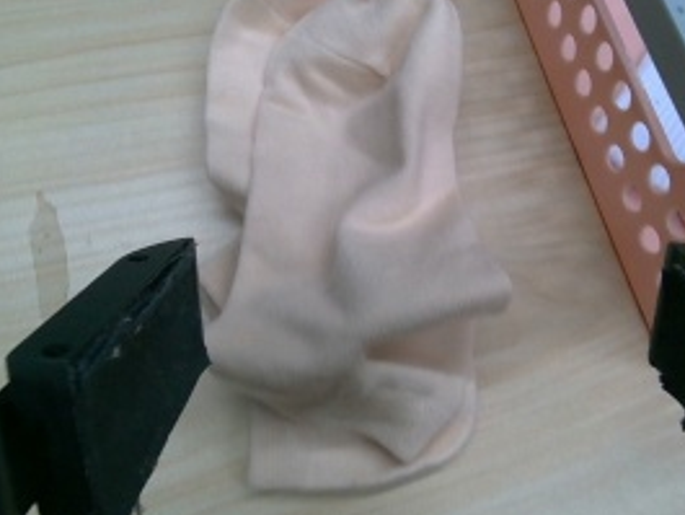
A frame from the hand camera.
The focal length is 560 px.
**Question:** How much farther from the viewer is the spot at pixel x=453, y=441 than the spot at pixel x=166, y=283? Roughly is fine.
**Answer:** 9 centimetres.

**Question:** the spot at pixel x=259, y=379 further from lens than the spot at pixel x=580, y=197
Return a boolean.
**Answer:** False

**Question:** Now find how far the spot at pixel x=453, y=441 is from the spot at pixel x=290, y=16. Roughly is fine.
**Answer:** 16 centimetres.

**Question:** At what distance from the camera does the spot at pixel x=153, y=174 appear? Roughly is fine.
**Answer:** 20 centimetres.

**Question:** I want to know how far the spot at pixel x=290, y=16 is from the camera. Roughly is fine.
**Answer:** 21 centimetres.

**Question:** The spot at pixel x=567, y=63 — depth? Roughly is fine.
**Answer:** 20 centimetres.

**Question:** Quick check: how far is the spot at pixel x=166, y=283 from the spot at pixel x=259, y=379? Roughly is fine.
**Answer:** 7 centimetres.

